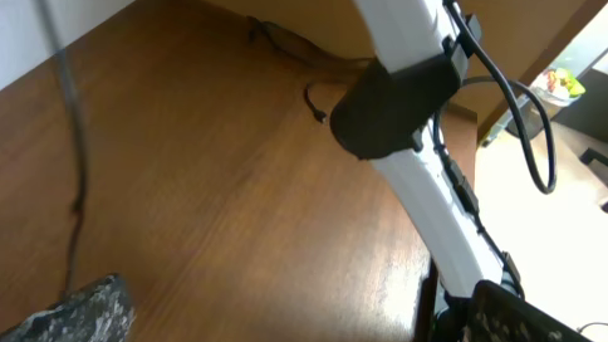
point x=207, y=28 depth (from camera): 0.89 m.
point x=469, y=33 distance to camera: 0.32 m.
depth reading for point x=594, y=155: 2.48 m.
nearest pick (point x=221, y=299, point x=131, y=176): Point x=221, y=299.
